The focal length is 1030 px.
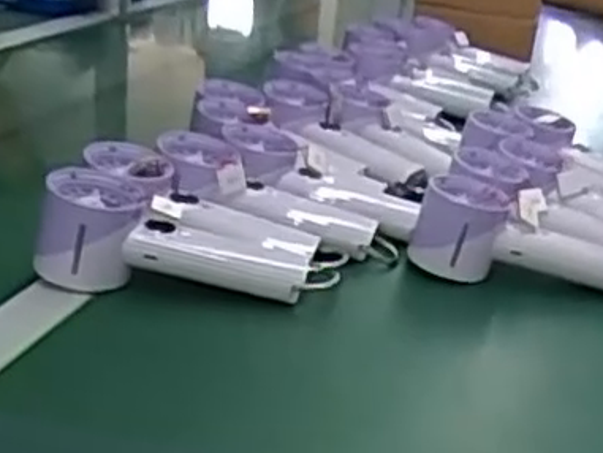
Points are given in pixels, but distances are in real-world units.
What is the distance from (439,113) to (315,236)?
0.45 meters

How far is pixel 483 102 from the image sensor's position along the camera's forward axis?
4.161ft

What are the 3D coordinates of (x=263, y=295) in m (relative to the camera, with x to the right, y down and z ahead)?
(-0.025, 0.045, 0.676)

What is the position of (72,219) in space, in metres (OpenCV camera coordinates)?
(-0.141, -0.004, 0.644)

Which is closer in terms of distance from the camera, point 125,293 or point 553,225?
point 125,293

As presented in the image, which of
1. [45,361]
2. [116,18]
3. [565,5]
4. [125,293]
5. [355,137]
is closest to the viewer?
[45,361]

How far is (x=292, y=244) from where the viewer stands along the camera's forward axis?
71.5 cm

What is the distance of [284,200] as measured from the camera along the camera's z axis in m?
0.77

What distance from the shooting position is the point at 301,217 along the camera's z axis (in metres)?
0.76

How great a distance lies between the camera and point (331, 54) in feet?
3.77

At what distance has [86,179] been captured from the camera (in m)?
0.69

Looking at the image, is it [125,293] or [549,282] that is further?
[549,282]

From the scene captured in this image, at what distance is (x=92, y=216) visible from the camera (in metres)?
0.64

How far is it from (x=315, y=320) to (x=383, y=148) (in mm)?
310

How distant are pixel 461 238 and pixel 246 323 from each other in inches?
6.79

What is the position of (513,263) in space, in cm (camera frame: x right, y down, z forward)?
(15.3, 2.7, 73.7)

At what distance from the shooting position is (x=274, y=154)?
80.5 cm

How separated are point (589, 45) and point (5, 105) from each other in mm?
1205

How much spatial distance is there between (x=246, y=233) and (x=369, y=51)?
572 mm

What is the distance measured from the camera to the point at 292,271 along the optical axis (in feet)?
2.23

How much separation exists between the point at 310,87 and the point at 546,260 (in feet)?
1.05

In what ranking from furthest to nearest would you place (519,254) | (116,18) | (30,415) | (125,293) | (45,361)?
1. (116,18)
2. (519,254)
3. (125,293)
4. (45,361)
5. (30,415)

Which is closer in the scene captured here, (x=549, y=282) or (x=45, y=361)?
(x=45, y=361)
